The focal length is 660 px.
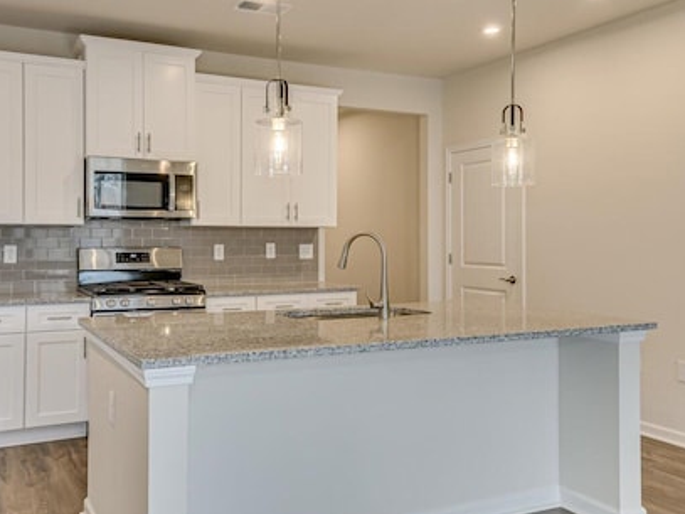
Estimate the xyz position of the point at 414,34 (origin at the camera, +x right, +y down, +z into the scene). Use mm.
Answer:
(515, -1597, 4710)

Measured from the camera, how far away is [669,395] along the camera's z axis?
14.1ft

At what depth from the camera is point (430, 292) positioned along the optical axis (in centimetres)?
622

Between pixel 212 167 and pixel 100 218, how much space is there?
89 centimetres

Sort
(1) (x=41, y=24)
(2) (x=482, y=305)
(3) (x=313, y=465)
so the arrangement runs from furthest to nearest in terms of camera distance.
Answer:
1. (1) (x=41, y=24)
2. (2) (x=482, y=305)
3. (3) (x=313, y=465)

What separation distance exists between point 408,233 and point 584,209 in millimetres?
2113

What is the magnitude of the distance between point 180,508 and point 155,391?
39cm

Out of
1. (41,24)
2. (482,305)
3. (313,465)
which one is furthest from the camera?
(41,24)

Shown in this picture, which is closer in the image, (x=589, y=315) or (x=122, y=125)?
(x=589, y=315)

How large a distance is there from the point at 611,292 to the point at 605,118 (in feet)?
3.90

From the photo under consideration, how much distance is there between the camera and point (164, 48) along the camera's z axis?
14.6 ft

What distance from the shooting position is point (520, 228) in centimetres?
536

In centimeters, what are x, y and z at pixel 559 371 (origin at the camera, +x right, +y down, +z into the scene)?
(102, 54, 326)

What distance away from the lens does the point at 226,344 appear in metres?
2.15

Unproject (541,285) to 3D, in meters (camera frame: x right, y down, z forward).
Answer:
(1.51, 0.21, 5.20)

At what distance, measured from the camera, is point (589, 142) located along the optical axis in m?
4.77

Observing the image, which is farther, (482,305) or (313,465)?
(482,305)

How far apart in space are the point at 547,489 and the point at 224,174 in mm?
2985

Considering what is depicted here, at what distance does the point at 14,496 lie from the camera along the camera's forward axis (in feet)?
10.4

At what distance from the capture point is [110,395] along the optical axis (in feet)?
8.15

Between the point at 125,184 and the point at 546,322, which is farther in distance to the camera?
the point at 125,184

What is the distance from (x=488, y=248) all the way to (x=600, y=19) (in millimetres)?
1985

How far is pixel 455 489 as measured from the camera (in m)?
3.00
